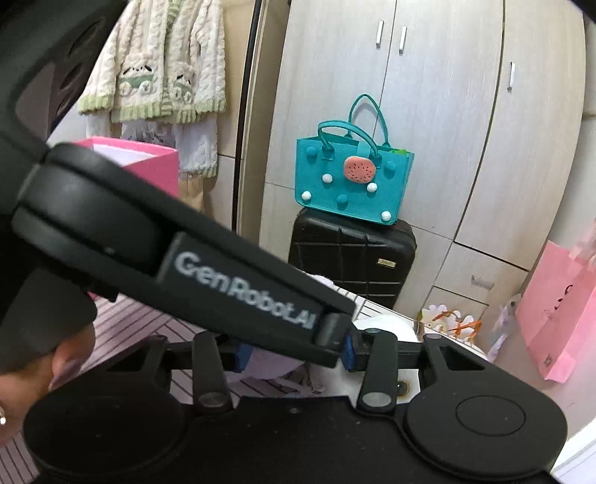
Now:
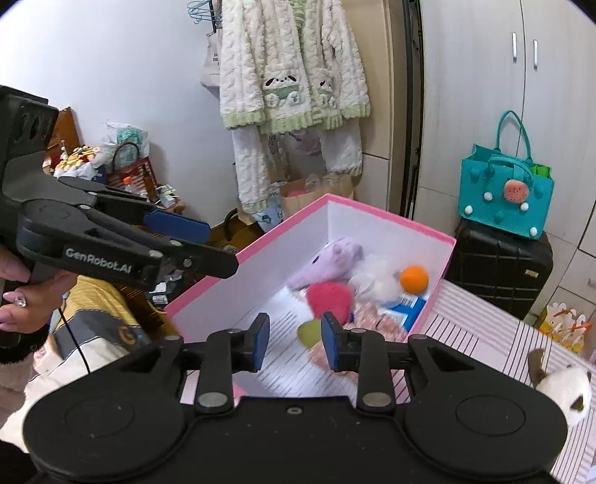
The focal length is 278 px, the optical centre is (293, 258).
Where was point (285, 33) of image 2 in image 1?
[154, 26]
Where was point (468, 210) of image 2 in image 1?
[306, 196]
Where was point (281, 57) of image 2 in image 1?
[143, 48]
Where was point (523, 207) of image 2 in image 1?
[371, 188]
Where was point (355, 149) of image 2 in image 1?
[210, 148]
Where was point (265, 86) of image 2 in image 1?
[122, 75]
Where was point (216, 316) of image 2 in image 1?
out of view
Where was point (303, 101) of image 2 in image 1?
[154, 91]
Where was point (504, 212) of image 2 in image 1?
[348, 195]
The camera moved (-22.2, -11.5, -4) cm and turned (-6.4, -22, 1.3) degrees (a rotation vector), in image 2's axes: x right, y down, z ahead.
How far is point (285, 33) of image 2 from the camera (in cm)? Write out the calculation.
In image 1: (154, 26)
Lens distortion: too large to triangulate
Estimated depth: about 67.2 cm
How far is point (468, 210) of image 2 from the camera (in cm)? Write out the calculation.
In image 1: (306, 196)
Lens distortion: too large to triangulate
Estimated depth: about 72.0 cm
